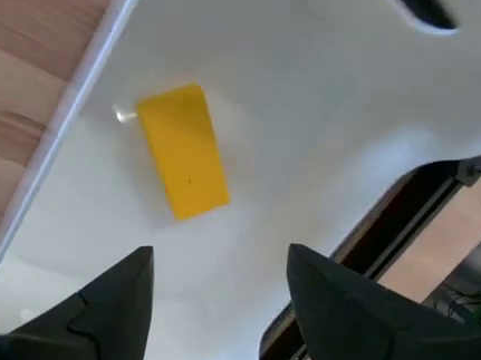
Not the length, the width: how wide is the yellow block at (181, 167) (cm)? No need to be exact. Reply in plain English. The width of the yellow block at (181, 167) is 3 cm.
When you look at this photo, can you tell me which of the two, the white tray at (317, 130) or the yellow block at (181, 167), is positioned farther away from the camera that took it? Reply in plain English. Between the yellow block at (181, 167) and the white tray at (317, 130), the one that lies farther from the camera is the white tray.
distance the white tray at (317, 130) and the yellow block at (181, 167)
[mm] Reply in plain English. The direct distance between the white tray at (317, 130) and the yellow block at (181, 167) works out to 87 mm.
